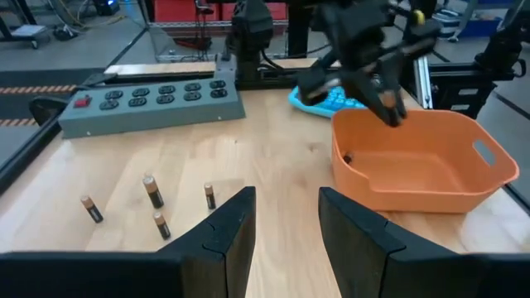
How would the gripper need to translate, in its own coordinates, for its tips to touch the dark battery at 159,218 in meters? 0.134 to the left, 0.120 down, 0.164 forward
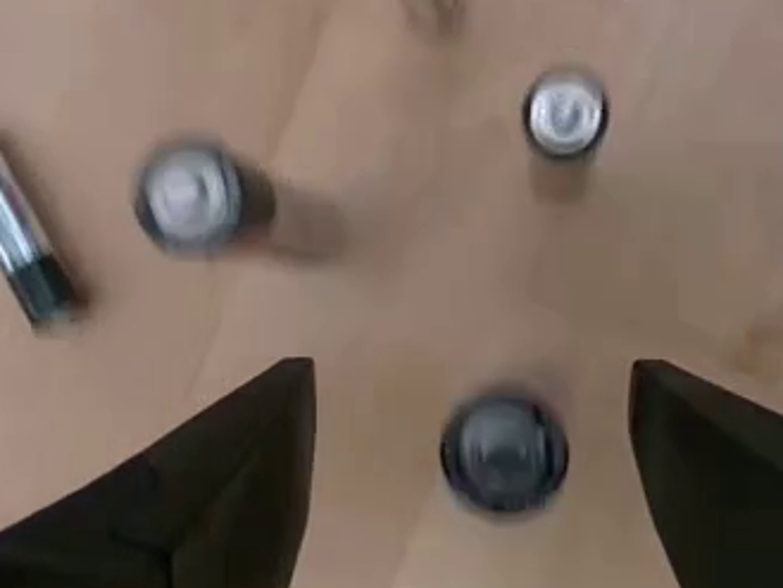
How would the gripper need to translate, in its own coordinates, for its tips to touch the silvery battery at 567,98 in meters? 0.007 to the right, 0.042 up, 0.007 back
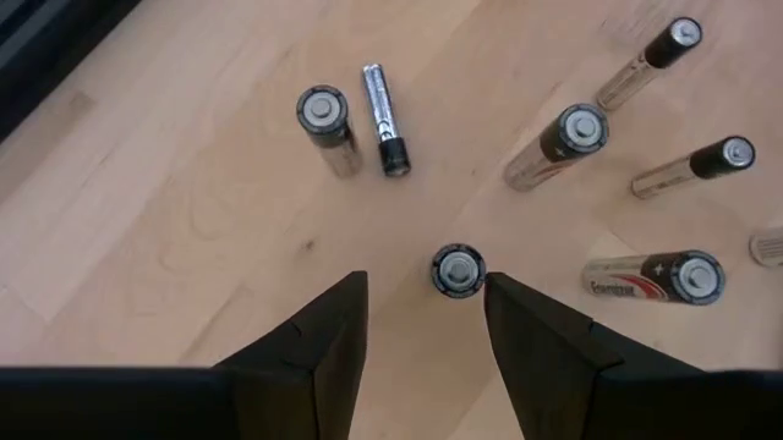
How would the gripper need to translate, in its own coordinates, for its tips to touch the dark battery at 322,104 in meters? 0.029 to the left, 0.049 up, 0.013 forward
